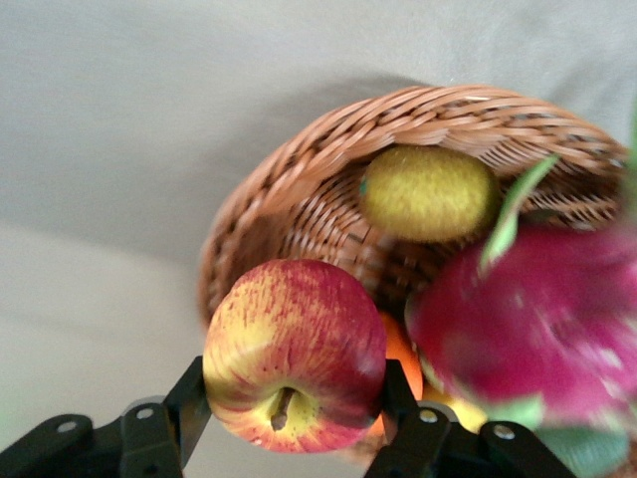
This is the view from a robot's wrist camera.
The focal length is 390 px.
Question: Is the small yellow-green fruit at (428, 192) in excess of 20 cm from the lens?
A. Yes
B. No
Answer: B

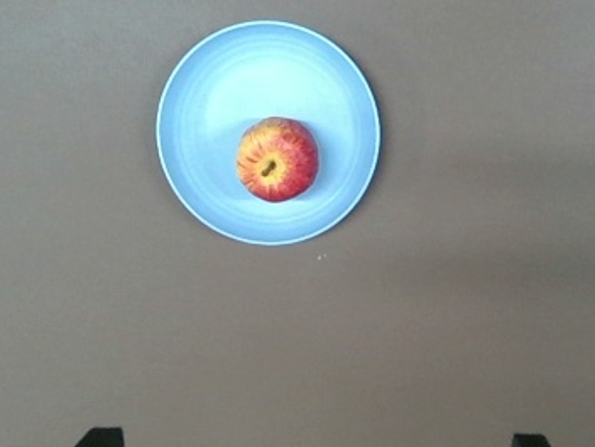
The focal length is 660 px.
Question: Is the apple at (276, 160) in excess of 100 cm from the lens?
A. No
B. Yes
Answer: A

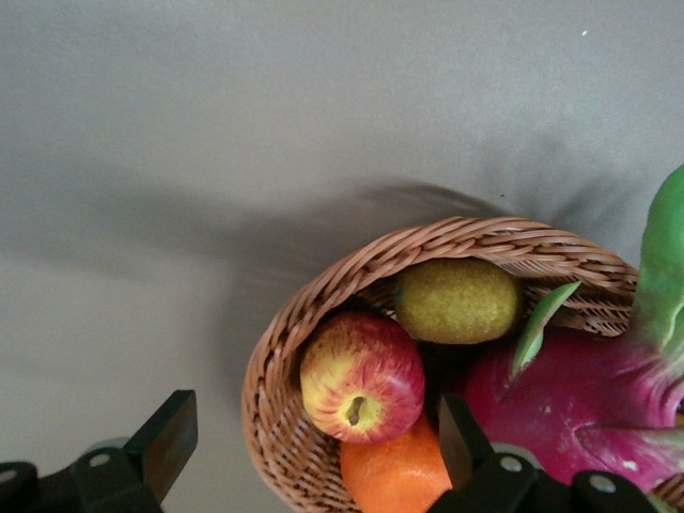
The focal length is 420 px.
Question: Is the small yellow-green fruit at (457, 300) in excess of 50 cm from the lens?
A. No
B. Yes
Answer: A

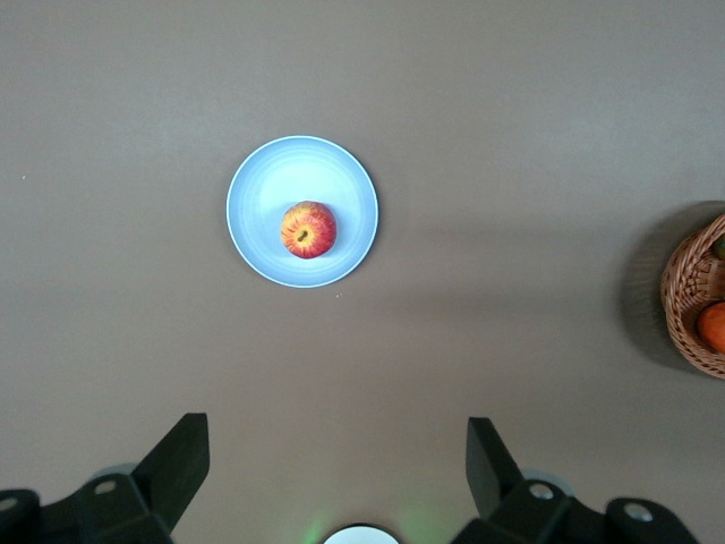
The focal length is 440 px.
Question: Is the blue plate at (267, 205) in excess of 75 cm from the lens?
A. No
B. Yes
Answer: A

